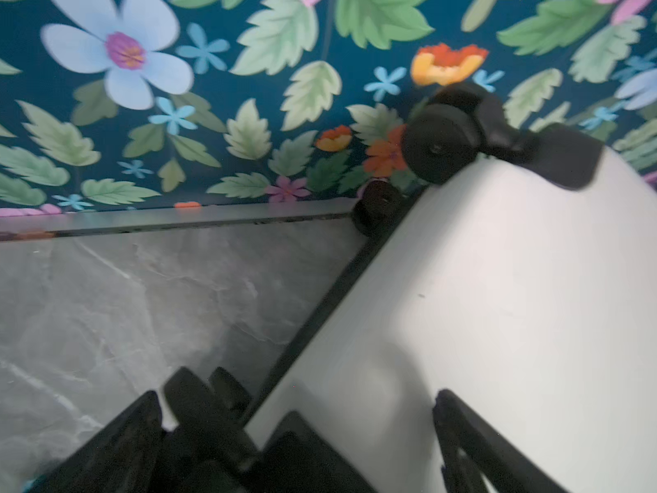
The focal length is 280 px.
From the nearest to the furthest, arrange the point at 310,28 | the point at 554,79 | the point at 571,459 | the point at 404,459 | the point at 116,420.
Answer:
the point at 116,420 < the point at 404,459 < the point at 571,459 < the point at 310,28 < the point at 554,79

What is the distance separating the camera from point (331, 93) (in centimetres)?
24.8

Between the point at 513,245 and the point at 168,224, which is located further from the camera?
the point at 168,224

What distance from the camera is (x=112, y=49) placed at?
183 mm

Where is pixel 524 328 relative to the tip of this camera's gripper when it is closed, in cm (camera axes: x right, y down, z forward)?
(9.4, -1.9, 3.4)

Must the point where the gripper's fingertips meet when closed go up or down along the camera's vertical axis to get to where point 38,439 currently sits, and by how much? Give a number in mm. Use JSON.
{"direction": "down", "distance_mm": 116}

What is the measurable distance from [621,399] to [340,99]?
25.4 centimetres

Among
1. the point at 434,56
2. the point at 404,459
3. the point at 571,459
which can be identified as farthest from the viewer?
the point at 434,56

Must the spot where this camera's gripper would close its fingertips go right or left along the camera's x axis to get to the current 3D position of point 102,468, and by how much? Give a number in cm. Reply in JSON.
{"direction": "left", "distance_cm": 4.8}

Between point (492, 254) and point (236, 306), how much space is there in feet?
0.848

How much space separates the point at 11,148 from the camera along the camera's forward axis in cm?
22.7

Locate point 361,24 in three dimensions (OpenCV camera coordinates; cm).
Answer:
(2.3, -15.2, 20.6)

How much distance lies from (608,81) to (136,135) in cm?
46.3

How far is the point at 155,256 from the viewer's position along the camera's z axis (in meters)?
0.308

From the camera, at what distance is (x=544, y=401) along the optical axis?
0.391ft

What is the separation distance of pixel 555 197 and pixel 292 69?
19.6 centimetres

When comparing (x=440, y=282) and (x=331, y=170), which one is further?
(x=331, y=170)

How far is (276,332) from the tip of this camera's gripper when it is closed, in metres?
0.224

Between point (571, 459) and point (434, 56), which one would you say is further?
point (434, 56)

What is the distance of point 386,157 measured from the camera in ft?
1.113

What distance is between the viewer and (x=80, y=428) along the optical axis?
239mm

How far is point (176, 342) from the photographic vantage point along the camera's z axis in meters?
0.282

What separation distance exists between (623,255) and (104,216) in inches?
18.15

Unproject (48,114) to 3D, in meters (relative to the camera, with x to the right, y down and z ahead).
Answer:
(-0.233, -0.103, 0.209)

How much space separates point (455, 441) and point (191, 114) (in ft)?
0.898

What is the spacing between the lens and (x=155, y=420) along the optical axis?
0.282 ft

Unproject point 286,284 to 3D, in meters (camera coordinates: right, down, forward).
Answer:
(-0.053, 0.044, 0.329)
